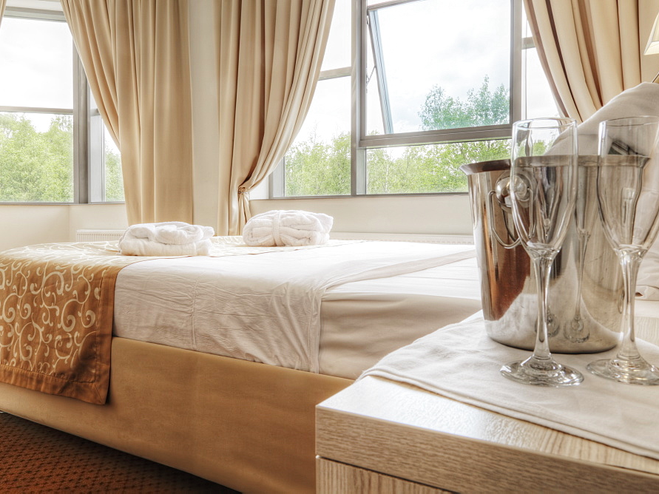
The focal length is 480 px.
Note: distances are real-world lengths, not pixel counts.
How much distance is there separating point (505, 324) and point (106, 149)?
16.9 ft

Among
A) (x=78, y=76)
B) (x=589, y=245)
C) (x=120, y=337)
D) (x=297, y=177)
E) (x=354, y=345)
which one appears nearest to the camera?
(x=589, y=245)

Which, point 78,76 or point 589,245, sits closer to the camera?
point 589,245

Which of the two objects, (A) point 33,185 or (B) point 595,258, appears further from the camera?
(A) point 33,185

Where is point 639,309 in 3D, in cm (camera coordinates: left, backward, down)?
(-48, -72, 10)

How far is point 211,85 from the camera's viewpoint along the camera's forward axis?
406 cm

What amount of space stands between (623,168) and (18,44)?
5.74 metres

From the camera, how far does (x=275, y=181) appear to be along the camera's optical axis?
4.08m

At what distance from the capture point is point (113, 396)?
4.76 ft

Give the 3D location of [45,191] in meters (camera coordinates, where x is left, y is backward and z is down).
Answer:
(2.79, -4.82, -0.55)

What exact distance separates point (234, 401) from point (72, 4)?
4.59 metres

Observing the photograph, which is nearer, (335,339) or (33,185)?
(335,339)

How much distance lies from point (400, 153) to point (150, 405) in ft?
8.93

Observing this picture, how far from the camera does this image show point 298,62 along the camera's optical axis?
3513 mm

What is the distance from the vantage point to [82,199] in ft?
15.9

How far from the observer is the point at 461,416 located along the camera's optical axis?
337mm

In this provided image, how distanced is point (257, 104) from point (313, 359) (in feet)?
9.63

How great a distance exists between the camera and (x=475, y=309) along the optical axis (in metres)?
0.95

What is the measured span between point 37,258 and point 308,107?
2331 millimetres

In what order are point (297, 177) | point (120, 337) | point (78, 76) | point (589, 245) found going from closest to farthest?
point (589, 245) < point (120, 337) < point (297, 177) < point (78, 76)

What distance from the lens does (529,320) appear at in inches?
19.8

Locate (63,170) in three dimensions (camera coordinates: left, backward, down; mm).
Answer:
(2618, -4833, -756)

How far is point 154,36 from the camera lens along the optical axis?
13.4 feet
